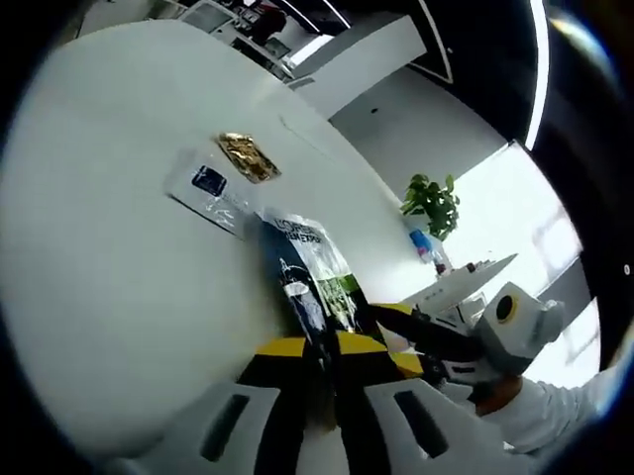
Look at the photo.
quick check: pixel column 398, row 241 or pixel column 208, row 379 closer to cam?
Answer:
pixel column 208, row 379
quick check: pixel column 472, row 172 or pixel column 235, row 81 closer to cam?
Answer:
pixel column 235, row 81
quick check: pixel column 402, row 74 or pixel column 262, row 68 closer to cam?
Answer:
pixel column 262, row 68
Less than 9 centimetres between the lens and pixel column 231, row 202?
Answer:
No.
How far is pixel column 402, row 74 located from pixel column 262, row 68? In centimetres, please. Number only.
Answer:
368.3
